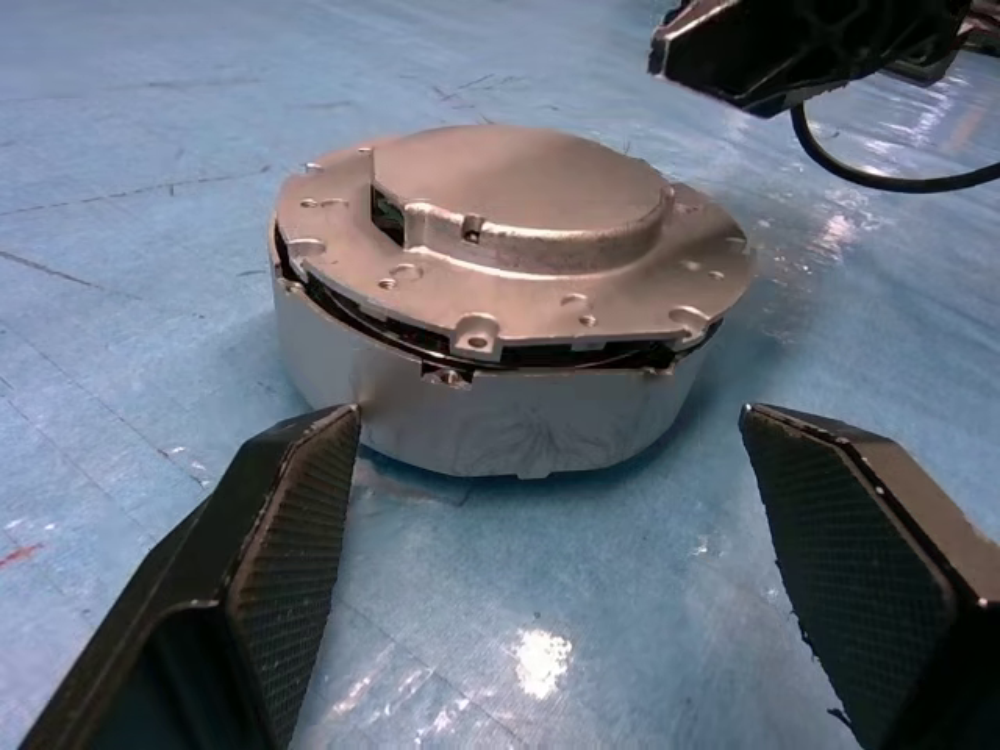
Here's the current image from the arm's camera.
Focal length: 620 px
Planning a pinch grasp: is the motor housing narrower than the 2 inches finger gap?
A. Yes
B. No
B
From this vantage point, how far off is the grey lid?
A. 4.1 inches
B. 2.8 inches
A
